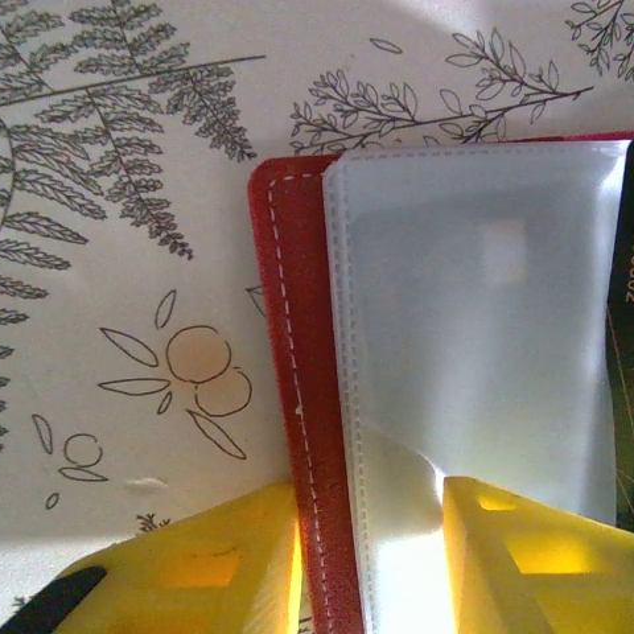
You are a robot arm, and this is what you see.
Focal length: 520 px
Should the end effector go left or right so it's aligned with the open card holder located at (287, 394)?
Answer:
left
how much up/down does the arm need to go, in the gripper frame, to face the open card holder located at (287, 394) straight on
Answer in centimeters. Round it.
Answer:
2 centimetres up
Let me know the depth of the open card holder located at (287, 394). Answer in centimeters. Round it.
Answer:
~9 centimetres
